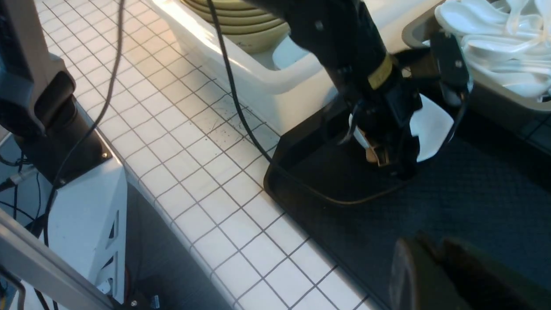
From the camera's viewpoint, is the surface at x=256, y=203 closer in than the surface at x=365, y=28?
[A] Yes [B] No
B
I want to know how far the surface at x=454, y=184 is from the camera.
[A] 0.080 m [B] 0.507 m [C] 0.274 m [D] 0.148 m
B
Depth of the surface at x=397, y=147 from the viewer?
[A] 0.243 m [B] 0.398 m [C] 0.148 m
B
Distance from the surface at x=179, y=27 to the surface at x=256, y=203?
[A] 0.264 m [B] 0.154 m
A
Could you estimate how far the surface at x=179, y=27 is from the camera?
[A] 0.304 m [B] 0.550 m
B
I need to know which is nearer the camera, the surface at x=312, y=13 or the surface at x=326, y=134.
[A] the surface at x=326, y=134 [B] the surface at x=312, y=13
B
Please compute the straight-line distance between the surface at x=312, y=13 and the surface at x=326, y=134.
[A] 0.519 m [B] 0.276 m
B
